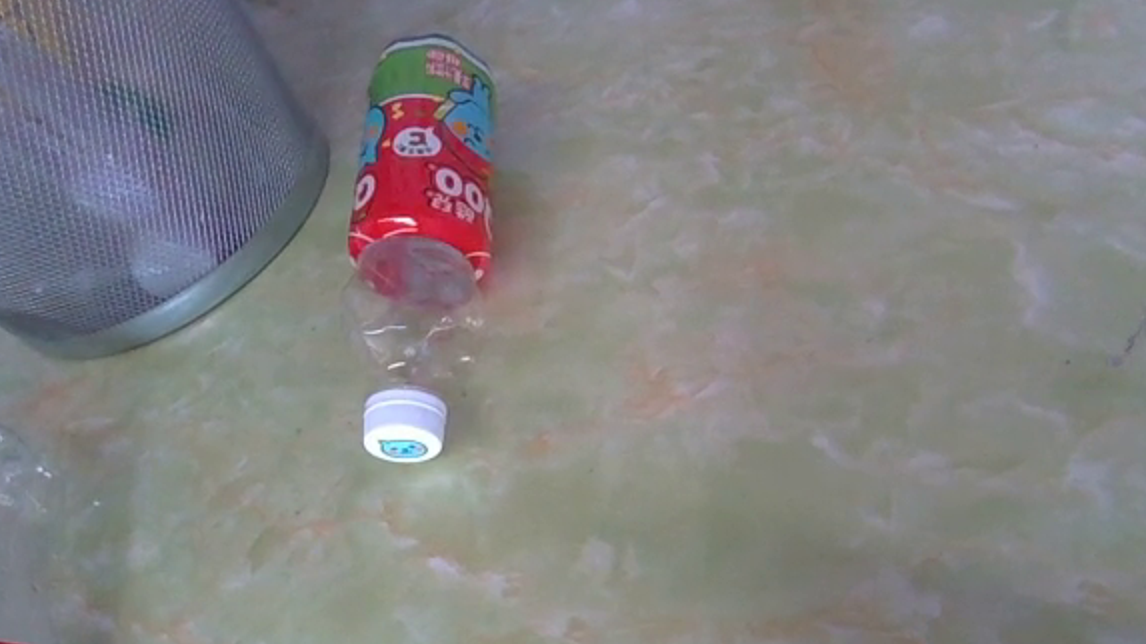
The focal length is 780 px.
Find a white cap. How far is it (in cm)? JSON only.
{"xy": [407, 421], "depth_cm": 28.9}
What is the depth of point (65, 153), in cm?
33.8
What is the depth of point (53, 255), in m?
0.366
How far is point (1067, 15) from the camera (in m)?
0.361
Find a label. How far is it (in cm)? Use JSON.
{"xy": [429, 125], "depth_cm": 33.8}
